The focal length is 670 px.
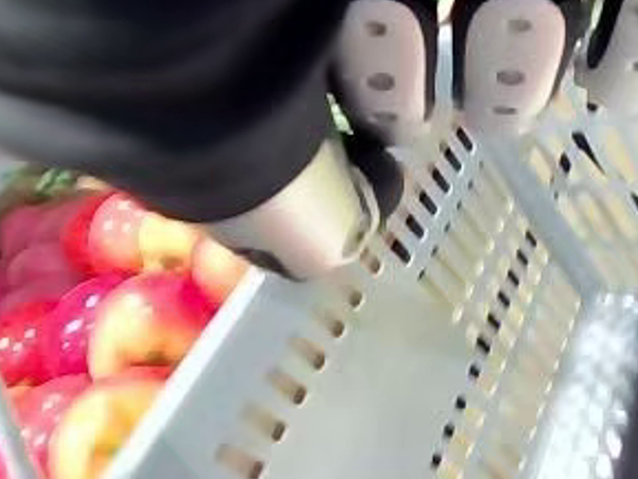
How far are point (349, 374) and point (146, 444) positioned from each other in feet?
0.289

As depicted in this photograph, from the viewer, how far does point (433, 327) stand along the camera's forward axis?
30.6 centimetres

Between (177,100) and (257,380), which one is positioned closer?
(177,100)

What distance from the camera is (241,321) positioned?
222 millimetres

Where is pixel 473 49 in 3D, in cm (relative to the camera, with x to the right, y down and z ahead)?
(2.4, -2.9, 9.9)

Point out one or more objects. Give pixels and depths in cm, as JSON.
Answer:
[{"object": "basket", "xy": [327, 416], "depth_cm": 25.3}]

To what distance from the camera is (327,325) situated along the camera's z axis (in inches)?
10.05

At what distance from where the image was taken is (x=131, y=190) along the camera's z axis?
8.4 cm

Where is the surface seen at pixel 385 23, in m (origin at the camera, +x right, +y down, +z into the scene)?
(0.009, -0.030, 0.089)

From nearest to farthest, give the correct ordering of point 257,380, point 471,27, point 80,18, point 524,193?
point 80,18, point 471,27, point 257,380, point 524,193

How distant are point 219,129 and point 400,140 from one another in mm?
46

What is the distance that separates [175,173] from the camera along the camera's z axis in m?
0.080

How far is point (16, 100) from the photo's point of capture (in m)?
0.072

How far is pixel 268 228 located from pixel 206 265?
33.3cm

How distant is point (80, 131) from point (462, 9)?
5.6 centimetres

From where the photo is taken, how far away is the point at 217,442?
21.5cm

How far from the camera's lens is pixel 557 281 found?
353 mm

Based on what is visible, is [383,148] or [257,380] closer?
[383,148]
